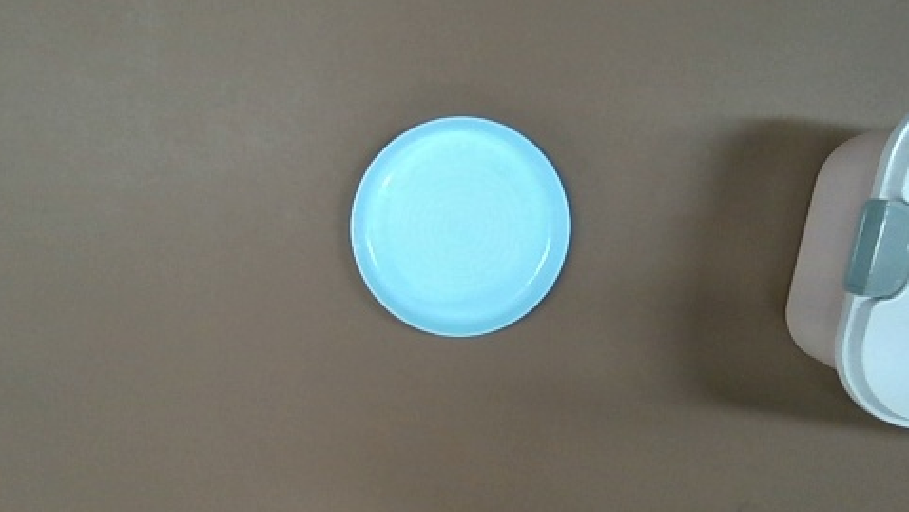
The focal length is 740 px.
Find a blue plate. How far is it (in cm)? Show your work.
Location: (461, 210)
Edges: (352, 227), (569, 227)
Size in pixels = 569 − 352 = 217 px
Real size ≈ 18.5 cm
Distance = focal length × real size / size in pixels = 740 × 18.5 / 217 = 63.1 cm
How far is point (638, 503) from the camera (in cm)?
68.7
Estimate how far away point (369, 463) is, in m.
0.682
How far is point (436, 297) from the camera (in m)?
0.649
